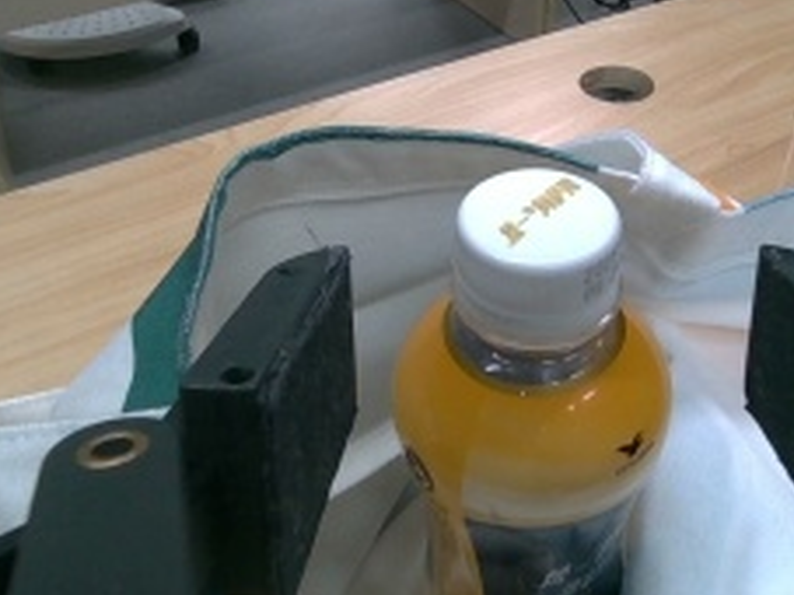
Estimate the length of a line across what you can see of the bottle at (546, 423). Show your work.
Real span ≈ 5.4 cm
Endpoints: (397, 423), (666, 423)
Span in pixels = 666 − 397 = 269 px
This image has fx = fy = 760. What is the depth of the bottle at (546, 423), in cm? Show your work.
Distance from the camera = focal length × real span / span in pixels = 760 × 5.4 / 269 = 15.3 cm
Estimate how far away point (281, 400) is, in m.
0.071
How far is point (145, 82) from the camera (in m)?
1.739
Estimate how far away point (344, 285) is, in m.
0.095
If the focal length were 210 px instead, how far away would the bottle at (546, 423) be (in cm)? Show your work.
Distance from the camera = focal length × real span / span in pixels = 210 × 5.4 / 269 = 4.2 cm
